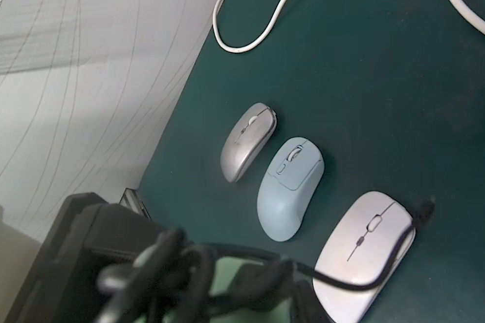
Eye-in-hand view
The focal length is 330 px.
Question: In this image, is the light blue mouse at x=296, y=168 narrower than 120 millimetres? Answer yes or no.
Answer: yes

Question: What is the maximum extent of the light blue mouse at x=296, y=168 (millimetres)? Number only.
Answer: 107

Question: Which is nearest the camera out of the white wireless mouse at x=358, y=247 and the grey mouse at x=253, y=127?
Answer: white wireless mouse

